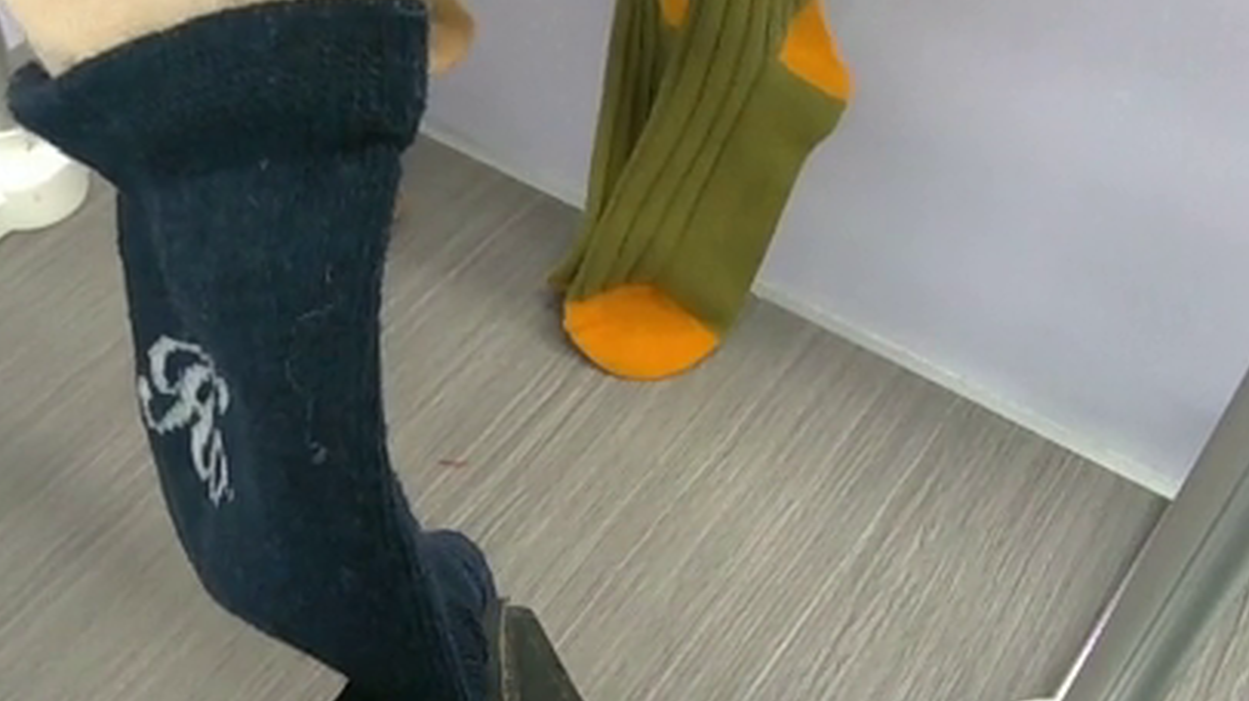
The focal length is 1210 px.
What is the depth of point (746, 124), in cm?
46.1
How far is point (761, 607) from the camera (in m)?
0.47
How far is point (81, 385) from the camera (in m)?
0.53
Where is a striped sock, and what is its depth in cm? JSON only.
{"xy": [666, 262], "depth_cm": 51.1}
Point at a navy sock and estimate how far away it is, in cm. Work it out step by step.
Location: (250, 133)
Edges: (214, 15), (289, 644)
Size in the image = sqrt((289 - 214)^2 + (644 - 15)^2) = 633 px
Real size ≈ 5.1 cm
Distance = focal length * real size / size in the image = 1210 * 5.1 / 633 = 9.7 cm
